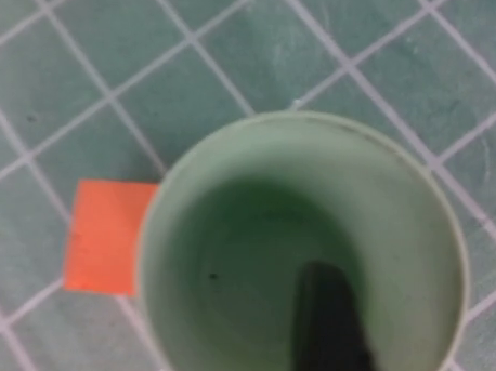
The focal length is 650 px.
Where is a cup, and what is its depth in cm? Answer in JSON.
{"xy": [300, 243], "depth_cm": 24.4}
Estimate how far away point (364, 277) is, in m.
0.210
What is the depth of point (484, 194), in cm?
24.8
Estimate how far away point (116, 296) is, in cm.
24.6
